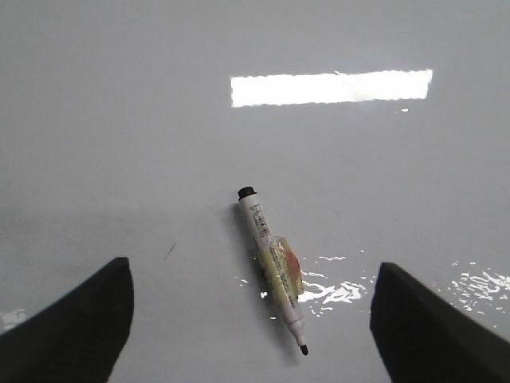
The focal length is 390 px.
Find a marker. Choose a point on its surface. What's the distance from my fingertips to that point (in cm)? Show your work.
Where the fingertips would meet: pixel (254, 287), depth ≈ 11.6 cm
Marker: pixel (279, 261), depth ≈ 29.8 cm
Forward = object depth - fingertip depth = 29.8 - 11.6 = 18.2 cm
Right of the fingertips ≈ 1.8 cm
Down from the fingertips ≈ 3.2 cm
Total distance = sqrt(forward^2 + right^2 + down^2) = sqrt(18.2^2 + 1.8^2 + 3.2^2) = 18.6 cm
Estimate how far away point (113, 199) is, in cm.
31.9
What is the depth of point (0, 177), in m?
0.314
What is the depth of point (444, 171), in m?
0.356
